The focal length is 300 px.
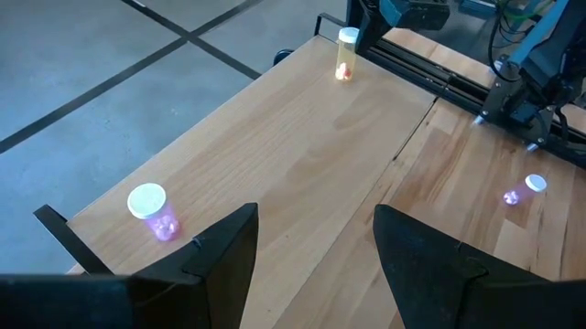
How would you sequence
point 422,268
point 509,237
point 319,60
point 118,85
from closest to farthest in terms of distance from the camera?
point 422,268
point 319,60
point 509,237
point 118,85

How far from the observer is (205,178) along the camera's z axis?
0.973ft

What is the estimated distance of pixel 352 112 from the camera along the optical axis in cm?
36.4

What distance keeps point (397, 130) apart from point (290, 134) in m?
0.129

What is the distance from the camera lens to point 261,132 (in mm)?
335

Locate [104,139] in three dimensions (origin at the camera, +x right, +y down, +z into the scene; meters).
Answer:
(-0.940, -0.137, 1.454)

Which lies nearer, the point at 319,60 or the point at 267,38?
the point at 319,60

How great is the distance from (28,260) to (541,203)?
1604mm

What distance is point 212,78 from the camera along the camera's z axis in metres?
1.764

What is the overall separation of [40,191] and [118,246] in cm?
140.6

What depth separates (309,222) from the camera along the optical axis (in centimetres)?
28.0

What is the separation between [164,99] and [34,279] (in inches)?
70.44

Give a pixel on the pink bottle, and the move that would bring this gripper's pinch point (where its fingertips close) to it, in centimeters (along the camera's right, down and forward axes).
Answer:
[154, 212], offset (-11.0, 1.3, 10.0)

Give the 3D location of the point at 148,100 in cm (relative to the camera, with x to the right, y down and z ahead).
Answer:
(-80.1, -36.3, 161.7)

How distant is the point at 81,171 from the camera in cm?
134.7

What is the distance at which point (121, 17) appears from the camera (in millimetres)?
2009

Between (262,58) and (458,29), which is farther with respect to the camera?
(458,29)

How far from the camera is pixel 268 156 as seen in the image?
1.043 feet
